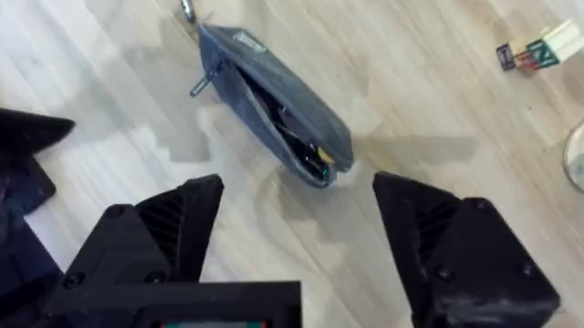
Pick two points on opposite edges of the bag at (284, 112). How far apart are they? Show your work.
Actual size ≈ 22.6 cm
Endpoints: (199, 48), (353, 164)
Size in pixels = √((353 - 199)² + (164 - 48)²) = 193 px
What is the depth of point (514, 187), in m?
0.407
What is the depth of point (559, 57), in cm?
31.3
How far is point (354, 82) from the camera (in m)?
0.421
